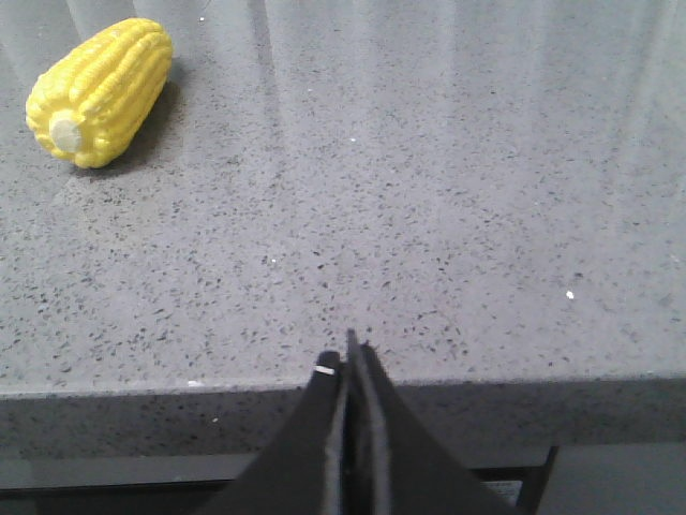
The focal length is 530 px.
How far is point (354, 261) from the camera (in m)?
0.21
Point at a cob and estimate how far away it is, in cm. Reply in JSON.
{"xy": [89, 104], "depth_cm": 25.4}
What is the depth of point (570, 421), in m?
0.17
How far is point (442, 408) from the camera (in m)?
0.17
